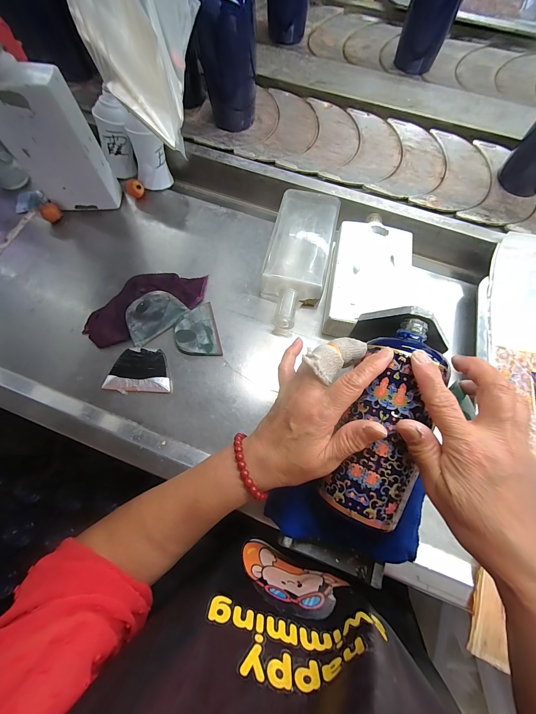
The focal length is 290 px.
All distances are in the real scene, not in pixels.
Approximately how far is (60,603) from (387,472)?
27.1 centimetres

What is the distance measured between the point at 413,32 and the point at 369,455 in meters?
0.766

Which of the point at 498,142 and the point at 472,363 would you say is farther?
the point at 498,142

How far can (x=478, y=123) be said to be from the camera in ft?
1.652

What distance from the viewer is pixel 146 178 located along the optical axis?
482 millimetres

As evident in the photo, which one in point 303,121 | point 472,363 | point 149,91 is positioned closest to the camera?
point 472,363

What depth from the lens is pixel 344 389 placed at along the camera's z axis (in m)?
0.233

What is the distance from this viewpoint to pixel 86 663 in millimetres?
188

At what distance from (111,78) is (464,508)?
1.537 ft

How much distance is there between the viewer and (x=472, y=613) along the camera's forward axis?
0.956 ft

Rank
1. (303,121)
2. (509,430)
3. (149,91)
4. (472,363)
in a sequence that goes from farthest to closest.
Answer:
(303,121)
(149,91)
(472,363)
(509,430)

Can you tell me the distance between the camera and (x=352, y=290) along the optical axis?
0.379 metres

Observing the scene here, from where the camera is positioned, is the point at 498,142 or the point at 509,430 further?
the point at 498,142

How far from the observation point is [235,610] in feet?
0.760

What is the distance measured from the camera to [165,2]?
298 millimetres

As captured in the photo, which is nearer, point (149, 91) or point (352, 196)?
point (149, 91)

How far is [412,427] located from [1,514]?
100.9cm

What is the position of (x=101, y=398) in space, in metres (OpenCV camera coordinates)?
(-0.221, 0.055, 0.379)

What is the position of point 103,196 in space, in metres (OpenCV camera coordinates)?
(-0.266, -0.259, 0.460)

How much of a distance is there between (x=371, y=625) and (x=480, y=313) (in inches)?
15.12

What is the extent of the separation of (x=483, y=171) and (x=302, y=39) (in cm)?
47.5

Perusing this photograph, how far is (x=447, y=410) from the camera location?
208 millimetres

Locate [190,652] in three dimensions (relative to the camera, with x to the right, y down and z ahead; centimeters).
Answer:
(-5.3, 20.3, 19.6)
